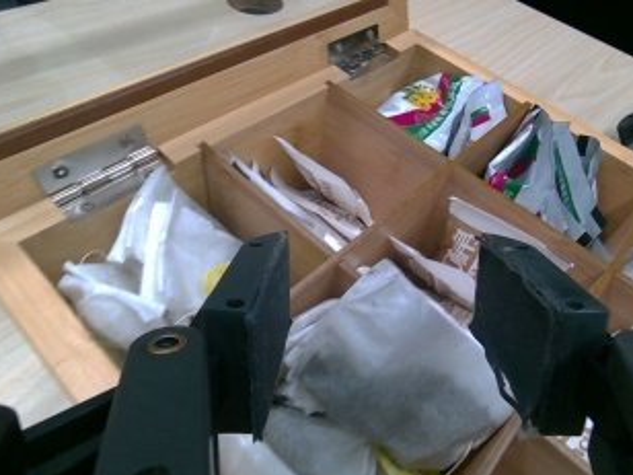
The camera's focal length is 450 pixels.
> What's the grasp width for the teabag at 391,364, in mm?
54 millimeters.
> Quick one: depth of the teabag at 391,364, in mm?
112 millimeters.
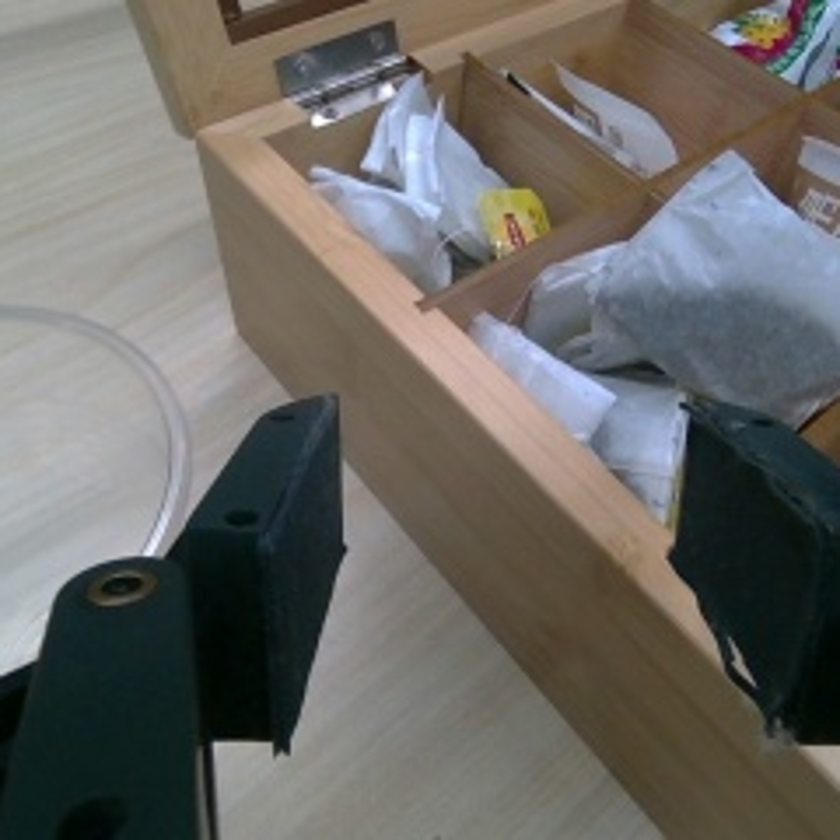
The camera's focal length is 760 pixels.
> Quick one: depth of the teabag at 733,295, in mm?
152 millimeters.
